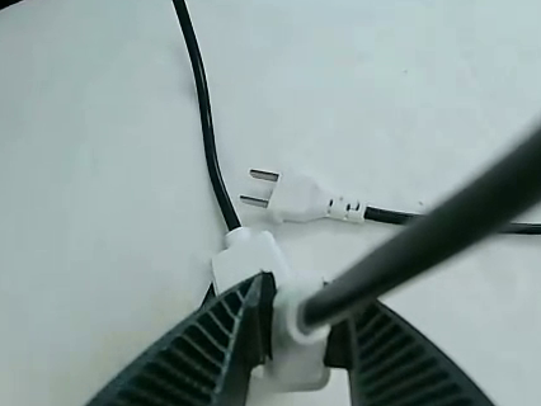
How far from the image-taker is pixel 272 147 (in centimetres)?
24.9

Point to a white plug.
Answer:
(290,343)

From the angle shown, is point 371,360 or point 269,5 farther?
point 269,5

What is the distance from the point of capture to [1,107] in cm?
31.7

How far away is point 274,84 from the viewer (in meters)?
0.261

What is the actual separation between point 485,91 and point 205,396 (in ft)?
0.588

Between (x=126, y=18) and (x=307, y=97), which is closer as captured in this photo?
(x=307, y=97)

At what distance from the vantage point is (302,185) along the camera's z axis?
21.8 cm

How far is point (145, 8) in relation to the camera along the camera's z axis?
308mm

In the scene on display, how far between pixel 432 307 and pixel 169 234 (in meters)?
0.114

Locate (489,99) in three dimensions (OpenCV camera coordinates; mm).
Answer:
(87, -41, 224)

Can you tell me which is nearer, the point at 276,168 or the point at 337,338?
the point at 337,338

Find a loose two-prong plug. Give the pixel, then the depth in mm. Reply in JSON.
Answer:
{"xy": [295, 198], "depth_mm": 217}

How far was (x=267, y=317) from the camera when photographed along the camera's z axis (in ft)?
0.416

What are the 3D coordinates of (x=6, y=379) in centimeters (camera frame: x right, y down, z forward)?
(-11.0, 7.4, 25.1)

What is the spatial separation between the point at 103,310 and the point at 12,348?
4.5 centimetres

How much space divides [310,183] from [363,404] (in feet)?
0.433

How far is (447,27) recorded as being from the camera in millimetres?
242

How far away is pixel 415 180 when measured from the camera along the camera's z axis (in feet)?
0.724
